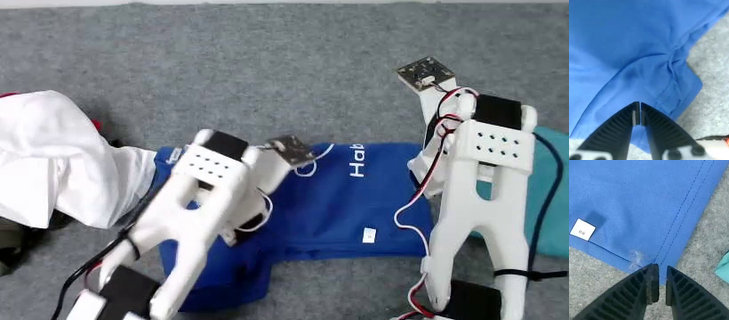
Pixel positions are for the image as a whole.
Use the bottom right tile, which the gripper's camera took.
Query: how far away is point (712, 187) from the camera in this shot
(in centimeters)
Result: 19.1
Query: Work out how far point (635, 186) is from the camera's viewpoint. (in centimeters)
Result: 19.6
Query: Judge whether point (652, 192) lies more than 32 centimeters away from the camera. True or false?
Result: False
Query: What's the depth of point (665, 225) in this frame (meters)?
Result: 0.207
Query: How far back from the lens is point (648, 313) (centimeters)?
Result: 24.4
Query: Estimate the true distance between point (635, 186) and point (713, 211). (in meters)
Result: 0.065
